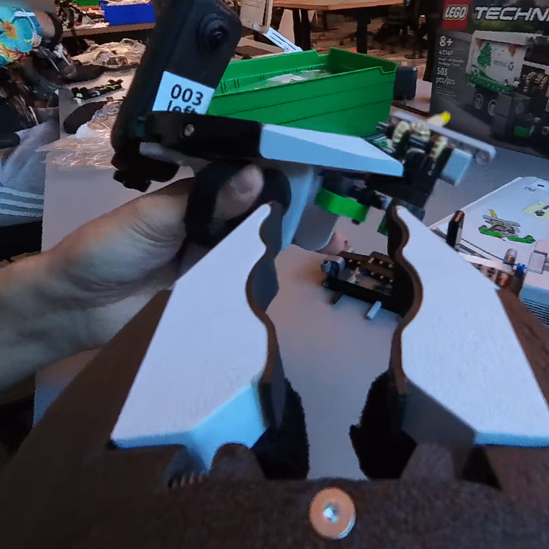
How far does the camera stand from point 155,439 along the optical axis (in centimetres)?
6.9

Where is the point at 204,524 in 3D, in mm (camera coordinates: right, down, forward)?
(-8, 31, 53)

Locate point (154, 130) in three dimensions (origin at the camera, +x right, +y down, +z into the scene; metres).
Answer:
(-0.056, -0.073, 0.199)

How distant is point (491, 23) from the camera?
420mm

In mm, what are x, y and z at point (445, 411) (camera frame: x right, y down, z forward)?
(30, 23, 63)

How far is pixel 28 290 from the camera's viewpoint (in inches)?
8.84

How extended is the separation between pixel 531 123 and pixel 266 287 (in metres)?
0.512

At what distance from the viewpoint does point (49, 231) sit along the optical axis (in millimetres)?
464

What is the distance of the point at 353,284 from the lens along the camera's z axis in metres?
0.299

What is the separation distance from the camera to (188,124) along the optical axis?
186 mm

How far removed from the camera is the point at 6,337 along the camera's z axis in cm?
23.7

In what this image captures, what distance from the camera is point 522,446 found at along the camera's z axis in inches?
2.24

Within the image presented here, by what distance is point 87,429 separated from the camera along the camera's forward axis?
72 mm
